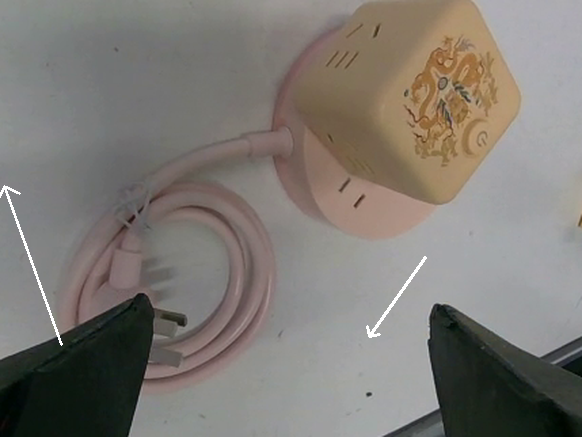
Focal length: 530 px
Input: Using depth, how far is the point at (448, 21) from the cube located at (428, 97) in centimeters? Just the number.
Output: 2.5
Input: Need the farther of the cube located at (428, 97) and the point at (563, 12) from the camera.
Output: point at (563, 12)
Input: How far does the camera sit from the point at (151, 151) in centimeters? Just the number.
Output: 22.5
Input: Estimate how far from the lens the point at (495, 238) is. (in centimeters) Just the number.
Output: 36.0
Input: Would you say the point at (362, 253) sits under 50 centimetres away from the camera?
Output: Yes
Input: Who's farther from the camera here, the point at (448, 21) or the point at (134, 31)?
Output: point at (134, 31)
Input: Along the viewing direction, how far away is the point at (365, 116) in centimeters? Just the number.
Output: 17.7
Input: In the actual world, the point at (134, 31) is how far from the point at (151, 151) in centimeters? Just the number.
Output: 4.6
